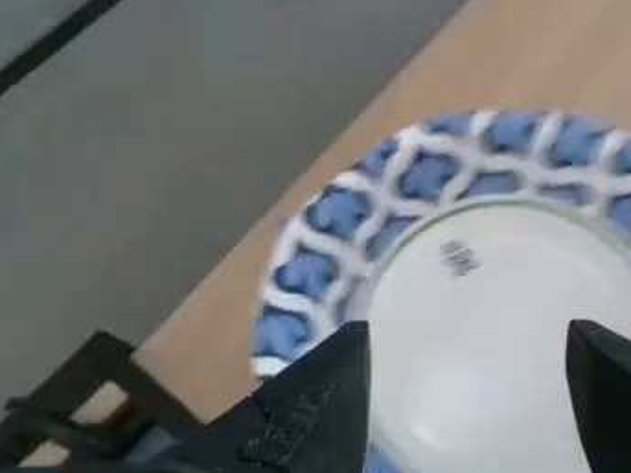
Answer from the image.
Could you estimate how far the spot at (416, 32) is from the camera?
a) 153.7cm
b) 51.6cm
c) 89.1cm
a
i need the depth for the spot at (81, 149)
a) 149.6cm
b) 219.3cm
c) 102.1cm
a
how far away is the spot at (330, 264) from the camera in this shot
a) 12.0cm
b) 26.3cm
b
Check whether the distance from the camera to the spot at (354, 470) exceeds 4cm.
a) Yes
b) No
a
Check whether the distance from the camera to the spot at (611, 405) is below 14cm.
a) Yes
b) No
a
